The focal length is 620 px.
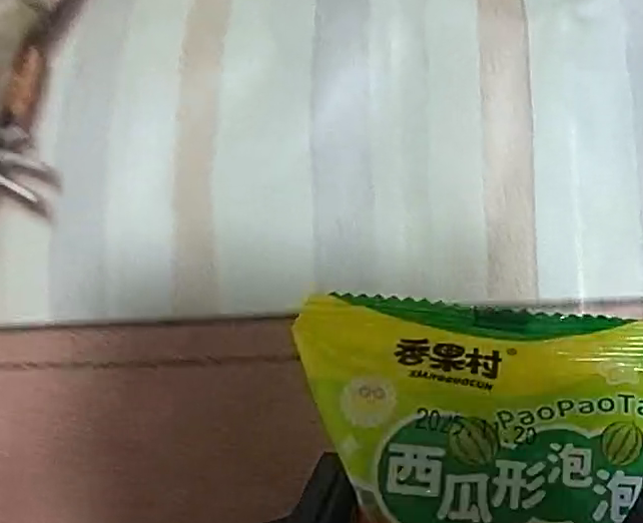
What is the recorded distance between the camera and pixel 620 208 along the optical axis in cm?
14.2

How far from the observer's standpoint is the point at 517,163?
0.491 ft

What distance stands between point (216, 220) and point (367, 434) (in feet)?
0.288

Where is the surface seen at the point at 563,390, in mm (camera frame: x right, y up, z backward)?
(36, -20, -87)

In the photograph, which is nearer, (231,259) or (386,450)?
(386,450)

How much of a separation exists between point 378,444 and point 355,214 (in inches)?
2.92

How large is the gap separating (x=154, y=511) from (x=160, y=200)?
0.085 meters

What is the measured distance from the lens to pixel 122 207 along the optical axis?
17.4 centimetres

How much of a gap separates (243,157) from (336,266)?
0.040 meters

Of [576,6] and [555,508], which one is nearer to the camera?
[555,508]

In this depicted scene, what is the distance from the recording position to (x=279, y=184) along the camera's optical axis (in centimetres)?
16.3

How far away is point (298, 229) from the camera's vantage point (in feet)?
0.524

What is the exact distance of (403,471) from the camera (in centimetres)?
9.3

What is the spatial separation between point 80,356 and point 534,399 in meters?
0.134

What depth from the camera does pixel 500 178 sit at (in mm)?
150

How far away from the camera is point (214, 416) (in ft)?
0.521

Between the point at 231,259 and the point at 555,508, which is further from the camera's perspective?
the point at 231,259

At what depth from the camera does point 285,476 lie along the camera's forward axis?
0.152 m

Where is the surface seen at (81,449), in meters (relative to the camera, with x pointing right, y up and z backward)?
(-0.073, -0.052, -0.167)

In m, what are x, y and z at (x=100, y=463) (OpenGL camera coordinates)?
(-0.067, -0.056, -0.165)
